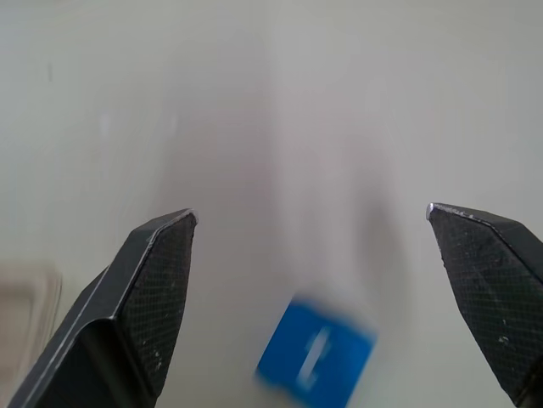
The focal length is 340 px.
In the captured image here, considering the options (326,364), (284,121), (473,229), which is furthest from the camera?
(284,121)

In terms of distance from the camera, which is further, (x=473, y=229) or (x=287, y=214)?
(x=287, y=214)

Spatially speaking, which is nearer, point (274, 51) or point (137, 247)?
point (137, 247)

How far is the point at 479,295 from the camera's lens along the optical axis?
0.077 meters

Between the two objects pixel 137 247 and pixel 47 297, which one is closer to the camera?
pixel 137 247

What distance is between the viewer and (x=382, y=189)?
5.72 inches

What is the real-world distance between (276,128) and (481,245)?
0.356 feet

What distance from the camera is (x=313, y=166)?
15.4cm

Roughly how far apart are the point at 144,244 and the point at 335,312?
8.2 centimetres

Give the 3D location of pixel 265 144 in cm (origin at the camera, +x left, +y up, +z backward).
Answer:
(0.1, 2.8, -16.1)

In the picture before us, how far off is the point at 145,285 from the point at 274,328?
7.2 cm

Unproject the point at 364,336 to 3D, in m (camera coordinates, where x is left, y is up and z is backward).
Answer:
(-0.035, -0.048, -0.120)

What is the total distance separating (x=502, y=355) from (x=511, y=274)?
0.69 inches

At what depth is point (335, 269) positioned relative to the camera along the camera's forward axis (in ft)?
0.438

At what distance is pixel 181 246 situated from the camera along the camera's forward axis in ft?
0.281

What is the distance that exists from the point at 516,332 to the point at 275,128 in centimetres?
12.5

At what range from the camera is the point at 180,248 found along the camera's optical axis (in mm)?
85

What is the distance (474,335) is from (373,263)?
5.4cm

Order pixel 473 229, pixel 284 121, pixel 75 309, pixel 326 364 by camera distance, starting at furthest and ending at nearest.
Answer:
pixel 284 121 → pixel 326 364 → pixel 473 229 → pixel 75 309

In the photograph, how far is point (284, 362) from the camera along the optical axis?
12.0 cm

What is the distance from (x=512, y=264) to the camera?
2.61 inches

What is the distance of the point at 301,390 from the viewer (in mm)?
116

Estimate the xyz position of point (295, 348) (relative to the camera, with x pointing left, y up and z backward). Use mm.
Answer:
(-10, -53, -122)
